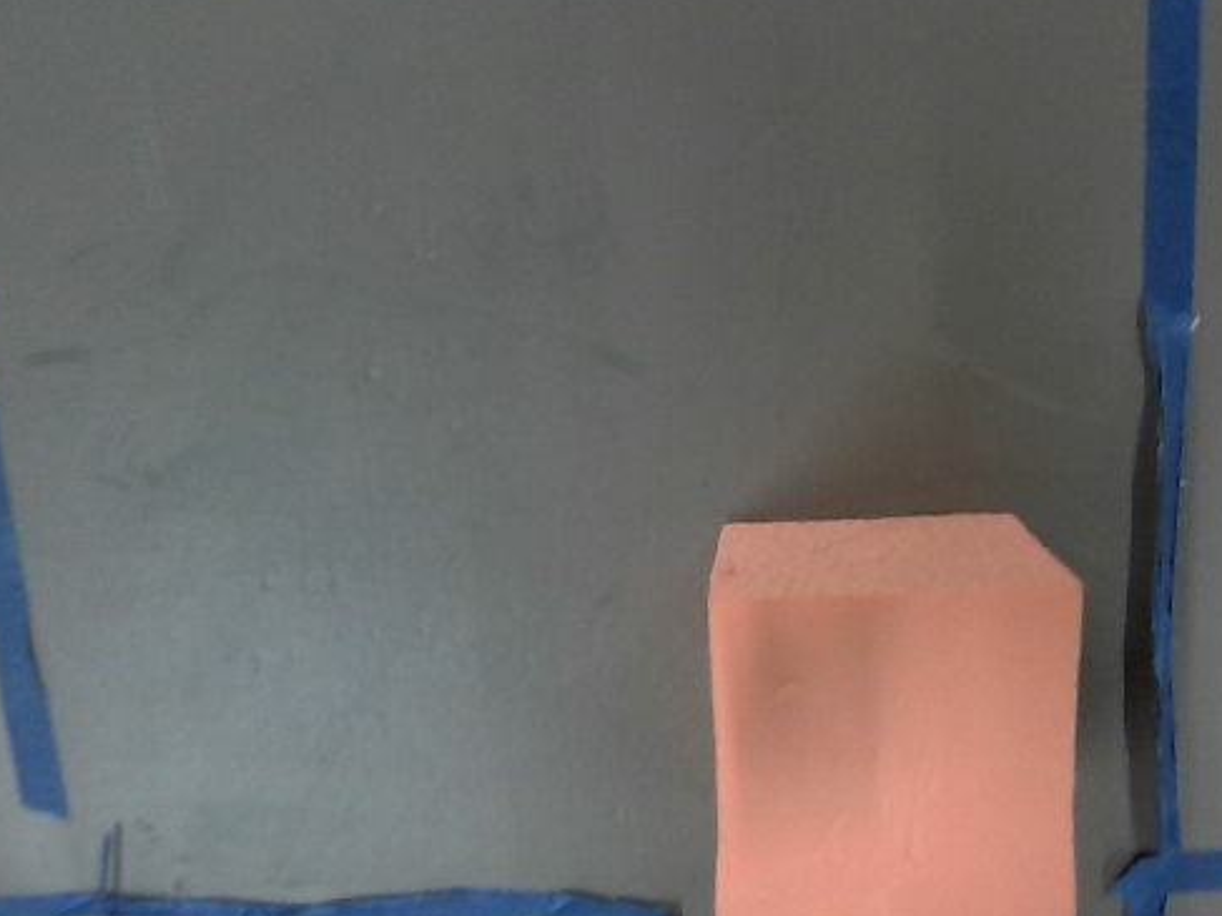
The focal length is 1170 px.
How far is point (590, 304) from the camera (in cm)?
22.4
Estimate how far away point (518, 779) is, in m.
0.25
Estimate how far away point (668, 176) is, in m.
0.22
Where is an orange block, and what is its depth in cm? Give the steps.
Location: (899, 653)
Edge pixels: (715, 741), (1071, 735)
Size in pixels = sqrt((1071 - 715)**2 + (741 - 735)**2) = 356 px
Physical size ~ 5.6 cm
Depth = focal length * physical size / size in pixels = 1170 * 5.6 / 356 = 18.4 cm
